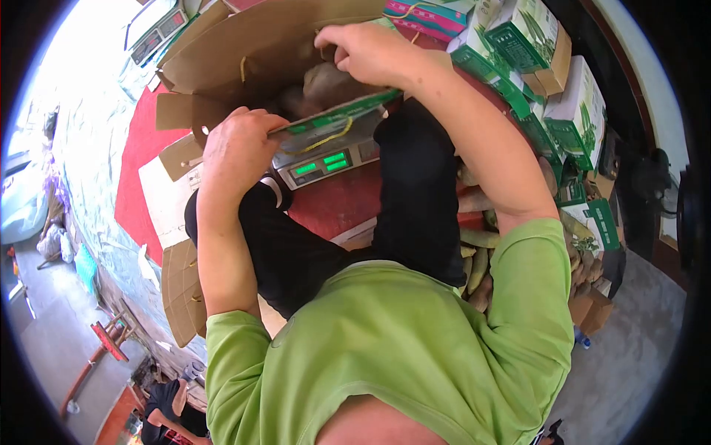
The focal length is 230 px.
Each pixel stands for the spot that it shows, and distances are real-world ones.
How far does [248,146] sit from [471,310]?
324 mm

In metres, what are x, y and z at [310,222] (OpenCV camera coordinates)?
(-0.122, 0.005, 0.718)

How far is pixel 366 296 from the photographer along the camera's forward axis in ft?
0.911

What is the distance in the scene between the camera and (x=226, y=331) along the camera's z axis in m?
0.231

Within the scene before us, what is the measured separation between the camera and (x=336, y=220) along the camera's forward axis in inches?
28.60

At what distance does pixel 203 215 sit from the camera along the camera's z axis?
0.196 metres

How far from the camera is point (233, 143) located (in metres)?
0.193

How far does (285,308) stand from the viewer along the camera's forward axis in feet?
1.294

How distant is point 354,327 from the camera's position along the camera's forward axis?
0.764 feet

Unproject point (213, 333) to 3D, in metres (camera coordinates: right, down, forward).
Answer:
(-0.177, 0.146, 0.229)

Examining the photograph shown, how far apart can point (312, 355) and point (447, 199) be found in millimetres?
295

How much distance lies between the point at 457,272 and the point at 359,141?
1.303 feet

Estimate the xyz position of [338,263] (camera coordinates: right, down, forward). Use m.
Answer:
(-0.023, 0.087, 0.460)

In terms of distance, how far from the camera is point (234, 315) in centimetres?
25.6

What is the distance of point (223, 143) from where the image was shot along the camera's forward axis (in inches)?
7.63
